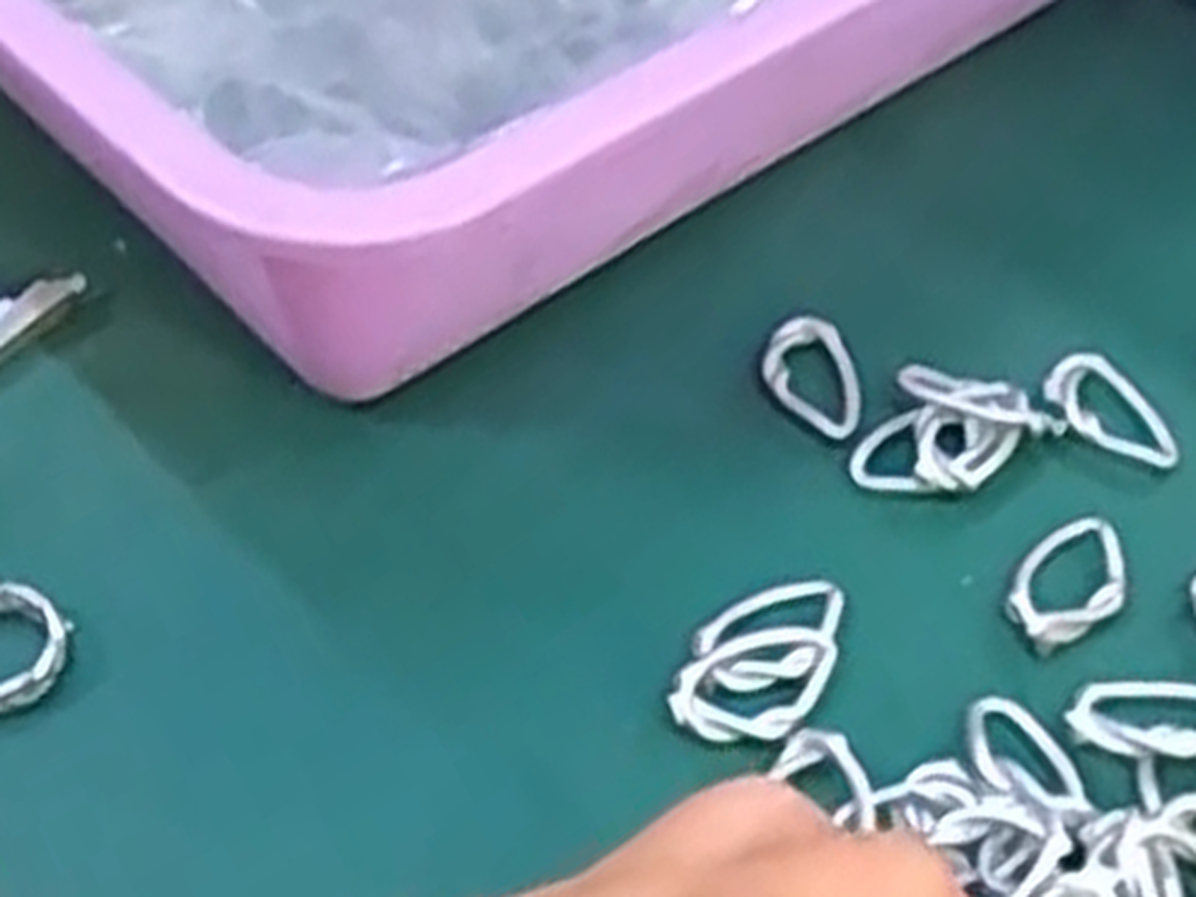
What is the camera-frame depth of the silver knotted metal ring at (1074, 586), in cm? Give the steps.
Edges: (1010, 622), (1122, 548)
Physical span parallel to the image plane ≈ 2.6 cm
Span in pixels = √((1122 - 1010)² + (622 - 548)²) = 134 px
Focal length ≈ 1830 px
Distance from the camera = focal length × physical span / span in pixels = 1830 × 2.6 / 134 = 35.5 cm
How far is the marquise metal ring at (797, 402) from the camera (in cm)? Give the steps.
Edges: (818, 316), (818, 436)
Physical span parallel to the image plane ≈ 2.5 cm
Span in pixels = 436 - 316 = 120 px
Distance from the camera = focal length × physical span / span in pixels = 1830 × 2.5 / 120 = 38.1 cm
